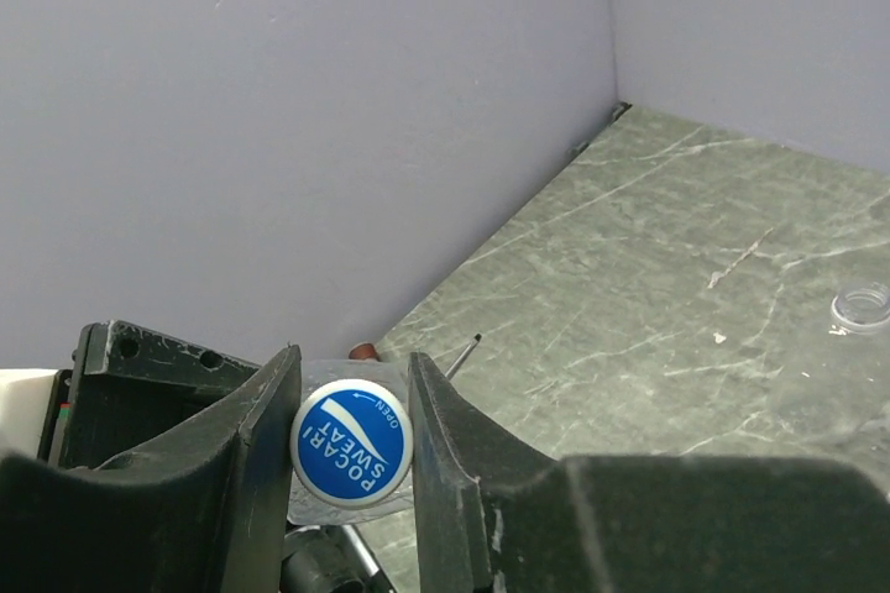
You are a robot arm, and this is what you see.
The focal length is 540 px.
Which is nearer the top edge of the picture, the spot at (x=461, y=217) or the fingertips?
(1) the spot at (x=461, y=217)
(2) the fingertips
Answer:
1
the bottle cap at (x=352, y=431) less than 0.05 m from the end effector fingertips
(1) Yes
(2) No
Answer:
1
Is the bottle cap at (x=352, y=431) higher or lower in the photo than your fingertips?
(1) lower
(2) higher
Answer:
1
